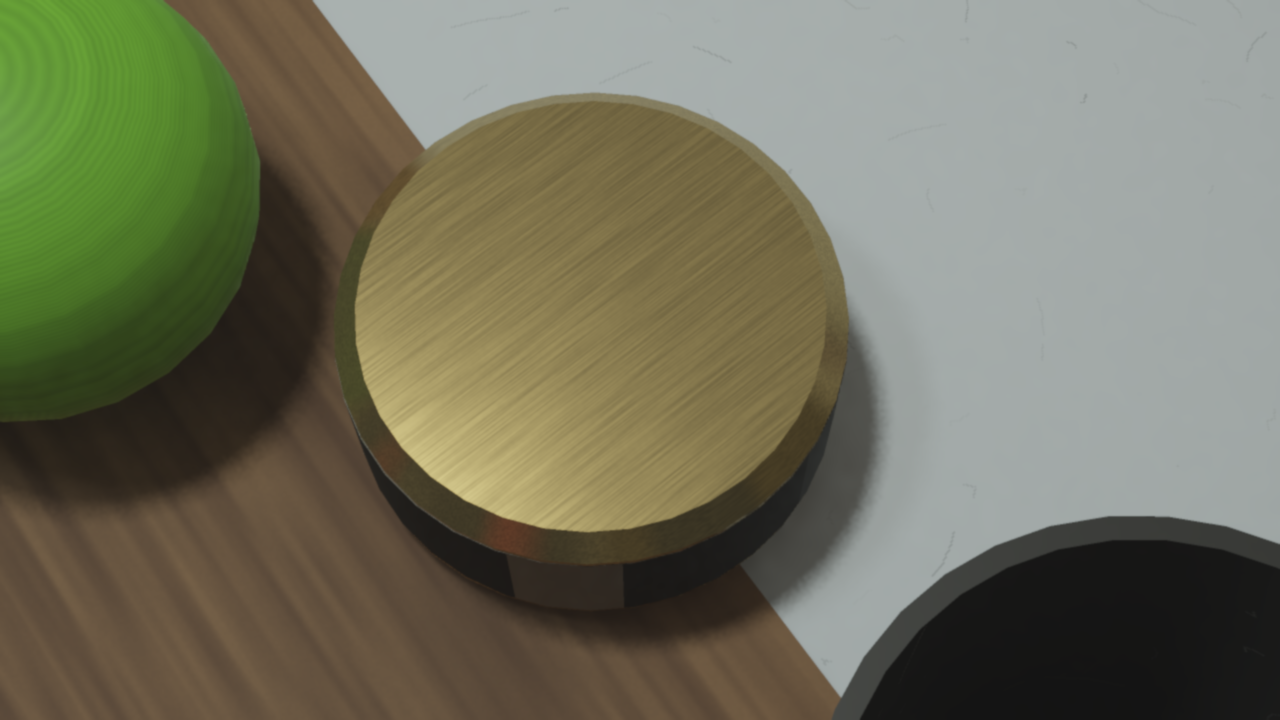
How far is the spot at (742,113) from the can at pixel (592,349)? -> 3.1 inches
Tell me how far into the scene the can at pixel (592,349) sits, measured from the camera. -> 13.0 inches
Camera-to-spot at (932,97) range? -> 15.3 inches
